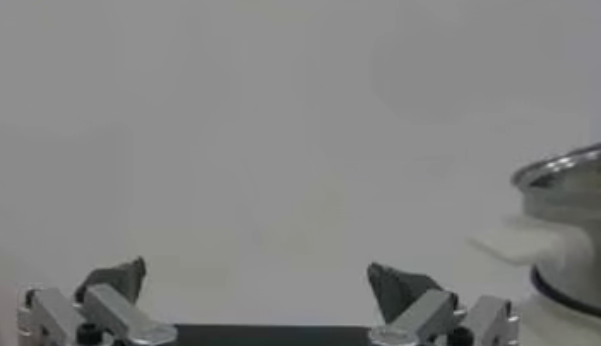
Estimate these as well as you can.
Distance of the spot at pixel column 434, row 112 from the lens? 71.3 cm
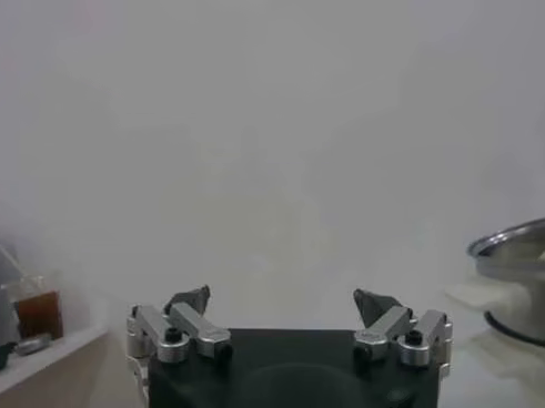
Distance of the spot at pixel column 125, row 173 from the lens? 74.0 cm
